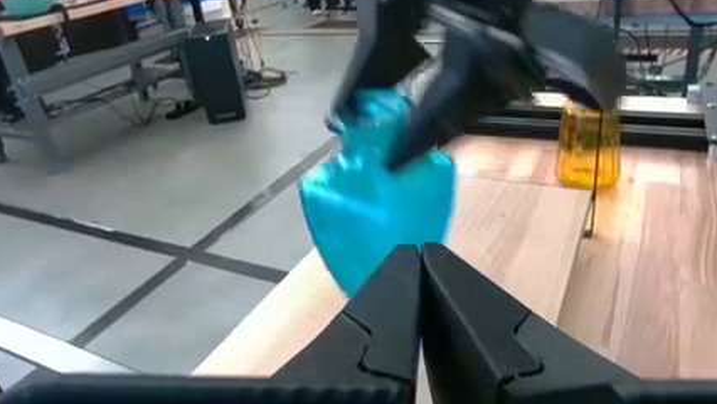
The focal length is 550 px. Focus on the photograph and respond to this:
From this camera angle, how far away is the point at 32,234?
248.2 cm

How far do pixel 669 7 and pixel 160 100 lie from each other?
331.6 centimetres

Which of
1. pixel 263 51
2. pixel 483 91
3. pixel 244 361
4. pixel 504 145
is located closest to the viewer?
pixel 483 91

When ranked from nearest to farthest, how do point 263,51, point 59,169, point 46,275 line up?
point 46,275 < point 59,169 < point 263,51

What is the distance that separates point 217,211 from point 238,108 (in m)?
1.227

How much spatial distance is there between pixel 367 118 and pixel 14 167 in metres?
3.611

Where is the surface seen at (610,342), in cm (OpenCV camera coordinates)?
(17.9, 10.0, 38.7)

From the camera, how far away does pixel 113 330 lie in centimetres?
181.5

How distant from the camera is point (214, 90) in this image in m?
3.443

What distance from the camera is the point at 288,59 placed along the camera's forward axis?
4.652m

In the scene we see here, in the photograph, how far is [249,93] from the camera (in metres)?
3.967

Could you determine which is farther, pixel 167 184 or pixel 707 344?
pixel 167 184

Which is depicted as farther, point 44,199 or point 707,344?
point 44,199

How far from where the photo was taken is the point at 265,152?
2.999m

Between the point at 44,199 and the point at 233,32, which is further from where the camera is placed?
the point at 233,32

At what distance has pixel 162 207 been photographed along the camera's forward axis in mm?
2553

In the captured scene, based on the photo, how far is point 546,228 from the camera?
0.442 metres

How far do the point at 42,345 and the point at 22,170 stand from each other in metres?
3.536

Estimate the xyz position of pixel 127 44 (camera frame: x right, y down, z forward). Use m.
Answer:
(-1.479, -1.010, 3.467)

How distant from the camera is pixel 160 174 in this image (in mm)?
2920

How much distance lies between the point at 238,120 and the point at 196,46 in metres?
0.518

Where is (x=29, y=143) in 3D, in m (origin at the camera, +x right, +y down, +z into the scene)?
(-2.147, -0.383, 3.580)

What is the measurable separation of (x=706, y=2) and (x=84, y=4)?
3007mm
